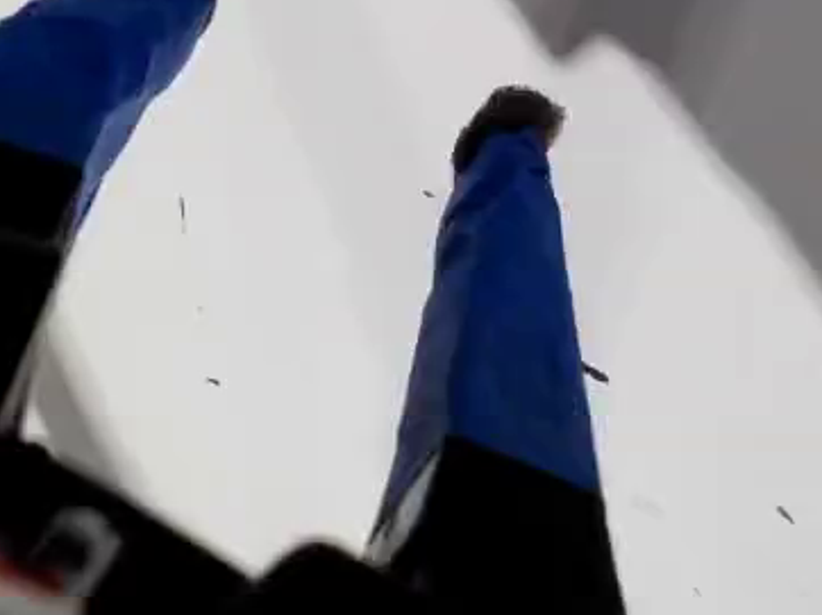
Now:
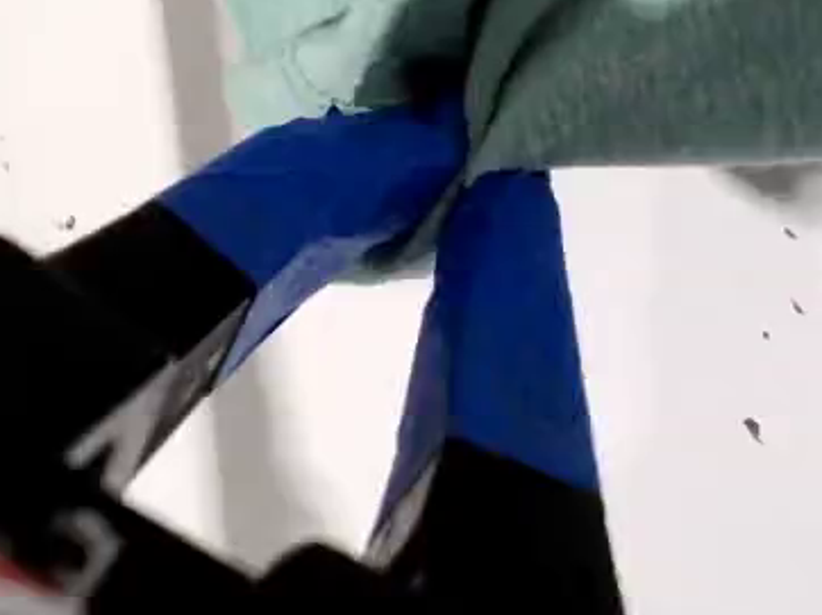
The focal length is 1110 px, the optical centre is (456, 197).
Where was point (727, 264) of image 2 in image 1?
[329, 188]
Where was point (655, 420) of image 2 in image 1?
[342, 340]
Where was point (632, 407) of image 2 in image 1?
[323, 335]
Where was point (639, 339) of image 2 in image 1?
[303, 275]
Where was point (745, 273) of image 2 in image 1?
[344, 191]
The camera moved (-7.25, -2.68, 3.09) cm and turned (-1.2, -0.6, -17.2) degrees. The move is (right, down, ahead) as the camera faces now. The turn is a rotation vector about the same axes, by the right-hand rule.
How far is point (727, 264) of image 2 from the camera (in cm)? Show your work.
In image 1: (329, 188)
Lens distortion: small
Without the rotation = (329, 188) rotated by (1.2, 0.6, 17.2) degrees = (352, 130)
Parallax in x = 352 - 727 = -375 px
Pixels from centre = 352 - 456 = -104 px
Depth = (focal length · move right - pixels from centre · move ahead) / parallax = (1110 · (-7.25) - (-104) · 3.09) / (-375) = (-8047.5 - (-321.36)) / (-375) = -7726.14 / (-375) = 20.6 cm
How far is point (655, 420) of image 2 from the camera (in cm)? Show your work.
In image 1: (342, 340)
Lens distortion: small
Without the rotation = (342, 340) rotated by (1.2, 0.6, 17.2) degrees = (320, 278)
Parallax in x = 320 - 655 = -335 px
Pixels from centre = 320 - 456 = -136 px
Depth = (focal length · move right - pixels from centre · move ahead) / parallax = (1110 · (-7.25) - (-136) · 3.09) / (-335) = (-8047.5 - (-420.24)) / (-335) = -7627.26 / (-335) = 22.8 cm
